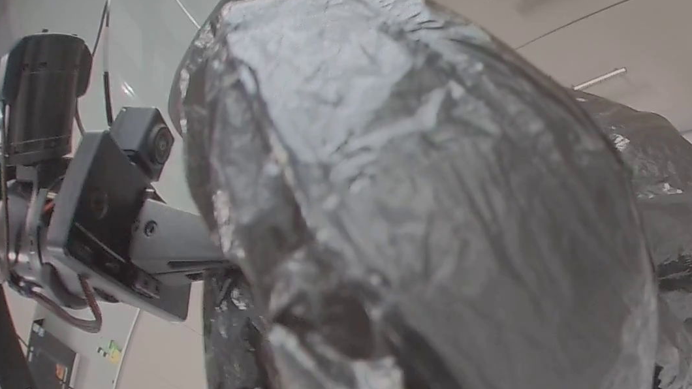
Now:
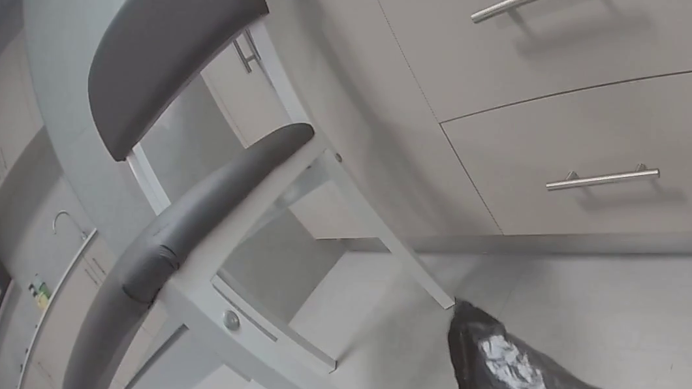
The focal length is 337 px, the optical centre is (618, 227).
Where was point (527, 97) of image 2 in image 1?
[530, 39]
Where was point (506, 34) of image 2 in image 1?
[509, 2]
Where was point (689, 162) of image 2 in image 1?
[645, 59]
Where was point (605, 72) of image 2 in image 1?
[576, 12]
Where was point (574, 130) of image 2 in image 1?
[566, 54]
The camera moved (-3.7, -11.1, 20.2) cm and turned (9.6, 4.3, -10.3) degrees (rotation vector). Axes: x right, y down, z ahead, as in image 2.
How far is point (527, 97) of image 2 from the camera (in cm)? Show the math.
Match in image 1: (530, 39)
Lens distortion: too large to triangulate
Estimated depth ≈ 38.2 cm
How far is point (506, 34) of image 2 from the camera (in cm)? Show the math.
Match in image 1: (509, 2)
Lens distortion: too large to triangulate
Estimated depth ≈ 33.0 cm
